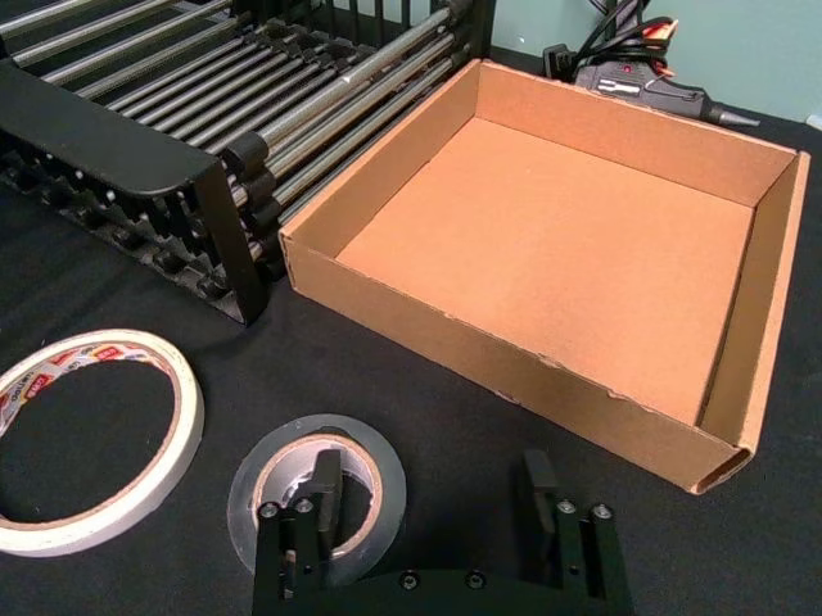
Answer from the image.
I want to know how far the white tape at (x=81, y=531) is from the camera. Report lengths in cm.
approx. 17.3 centimetres
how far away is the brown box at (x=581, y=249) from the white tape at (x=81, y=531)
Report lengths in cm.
approx. 25.6 centimetres
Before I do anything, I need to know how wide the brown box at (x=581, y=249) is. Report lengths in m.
approx. 0.203 metres
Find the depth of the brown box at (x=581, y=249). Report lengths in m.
approx. 0.276 metres
